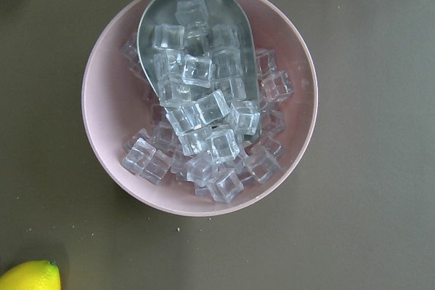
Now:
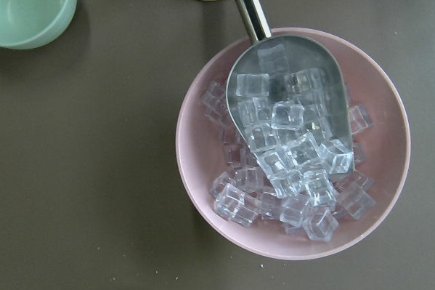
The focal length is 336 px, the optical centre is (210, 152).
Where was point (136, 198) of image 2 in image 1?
[59, 150]
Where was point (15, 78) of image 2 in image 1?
out of view
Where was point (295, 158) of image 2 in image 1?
[203, 115]
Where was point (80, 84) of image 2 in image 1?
[14, 29]
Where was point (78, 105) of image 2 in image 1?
[10, 50]
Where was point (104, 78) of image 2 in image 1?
[40, 26]
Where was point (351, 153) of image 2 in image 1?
[258, 115]
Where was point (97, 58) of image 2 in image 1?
[34, 4]
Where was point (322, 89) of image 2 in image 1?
[237, 47]
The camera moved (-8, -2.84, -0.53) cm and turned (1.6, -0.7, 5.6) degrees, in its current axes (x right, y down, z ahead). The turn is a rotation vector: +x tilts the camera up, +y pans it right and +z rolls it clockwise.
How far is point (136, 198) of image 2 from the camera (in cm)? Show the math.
Same point in image 1: (59, 150)
Lens distortion: small
With the camera's turn undone = (59, 150) rotated by (-1.6, 0.7, -5.6) degrees = (65, 174)
Parallax in x = 65 − 136 = -71 px
Pixels from centre = 65 − 210 = -145 px
Depth = (focal length × move right − pixels from centre × move ahead) / parallax = (336 × (-8) − (-145) × (-0.53)) / (-71) = (-2688 − 76.85) / (-71) = -2764.85 / (-71) = 38.9 cm
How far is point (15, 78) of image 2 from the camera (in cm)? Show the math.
Same point in image 1: out of view, so can't triangulate
Depth ≈ 40.9 cm
